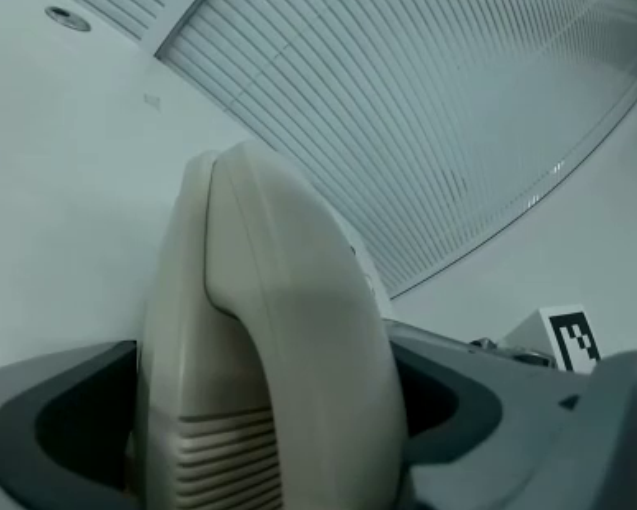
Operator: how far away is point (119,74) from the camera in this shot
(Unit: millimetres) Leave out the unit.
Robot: 176
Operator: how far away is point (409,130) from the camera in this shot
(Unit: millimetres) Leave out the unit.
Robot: 513
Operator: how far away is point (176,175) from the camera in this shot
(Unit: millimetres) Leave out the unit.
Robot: 195
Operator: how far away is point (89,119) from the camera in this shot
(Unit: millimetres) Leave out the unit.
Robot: 125
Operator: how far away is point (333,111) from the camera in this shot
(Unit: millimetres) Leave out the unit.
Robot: 443
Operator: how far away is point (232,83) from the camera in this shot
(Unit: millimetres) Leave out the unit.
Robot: 355
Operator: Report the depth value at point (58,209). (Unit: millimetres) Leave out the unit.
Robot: 87
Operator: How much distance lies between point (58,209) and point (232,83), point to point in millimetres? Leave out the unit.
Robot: 390
